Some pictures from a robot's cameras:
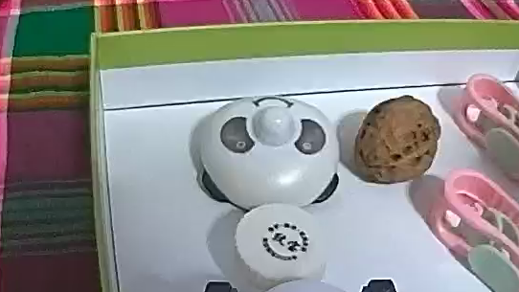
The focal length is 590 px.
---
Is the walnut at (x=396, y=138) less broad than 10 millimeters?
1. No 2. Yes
1.
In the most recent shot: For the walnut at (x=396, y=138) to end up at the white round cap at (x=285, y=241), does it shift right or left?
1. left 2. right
1.
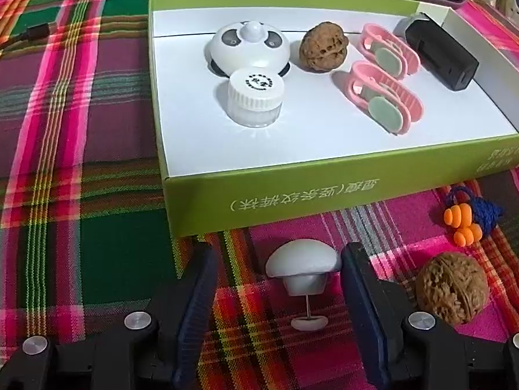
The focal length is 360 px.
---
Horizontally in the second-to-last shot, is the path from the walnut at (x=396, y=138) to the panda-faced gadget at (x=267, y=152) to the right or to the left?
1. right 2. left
2.
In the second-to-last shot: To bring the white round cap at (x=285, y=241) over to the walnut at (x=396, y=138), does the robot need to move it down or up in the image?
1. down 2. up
2.
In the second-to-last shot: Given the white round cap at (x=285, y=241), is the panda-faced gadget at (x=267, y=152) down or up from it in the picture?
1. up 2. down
1.
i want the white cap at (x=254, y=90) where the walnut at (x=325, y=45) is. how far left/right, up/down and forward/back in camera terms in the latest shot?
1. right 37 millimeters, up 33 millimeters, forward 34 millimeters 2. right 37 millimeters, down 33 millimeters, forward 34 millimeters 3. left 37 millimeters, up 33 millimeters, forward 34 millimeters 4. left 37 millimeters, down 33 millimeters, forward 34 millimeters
1.
